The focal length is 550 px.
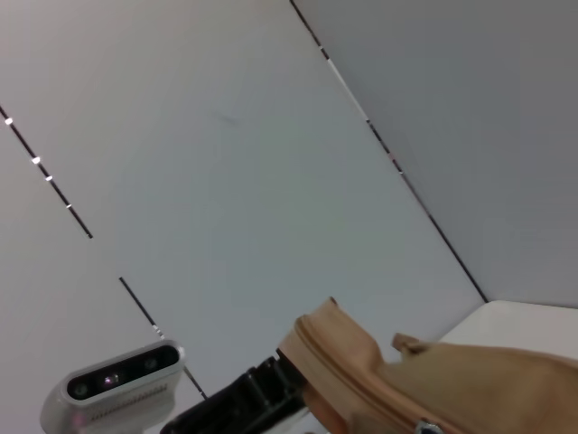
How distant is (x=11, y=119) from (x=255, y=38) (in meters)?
0.330

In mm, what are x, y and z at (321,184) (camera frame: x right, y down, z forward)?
(37, -47, 775)

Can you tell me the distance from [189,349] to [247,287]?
110 millimetres

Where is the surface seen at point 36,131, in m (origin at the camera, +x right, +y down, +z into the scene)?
(-0.324, -0.109, 0.692)

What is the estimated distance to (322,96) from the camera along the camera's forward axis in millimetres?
778

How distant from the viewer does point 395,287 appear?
79.5 cm

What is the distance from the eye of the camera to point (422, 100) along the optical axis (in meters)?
0.678

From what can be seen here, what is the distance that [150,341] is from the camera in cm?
71.7

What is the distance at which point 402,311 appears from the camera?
2.611 ft

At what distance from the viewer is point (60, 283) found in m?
0.694

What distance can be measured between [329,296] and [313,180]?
6.52 inches

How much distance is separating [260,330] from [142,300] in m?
0.163

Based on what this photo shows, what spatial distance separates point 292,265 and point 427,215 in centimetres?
21.7

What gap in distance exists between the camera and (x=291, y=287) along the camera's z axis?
2.503ft

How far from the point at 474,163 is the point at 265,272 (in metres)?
0.307

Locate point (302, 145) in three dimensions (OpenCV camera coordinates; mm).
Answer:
(10, -103, 770)

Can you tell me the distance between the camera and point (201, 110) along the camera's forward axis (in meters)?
0.738

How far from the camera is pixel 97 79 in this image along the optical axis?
70.9cm
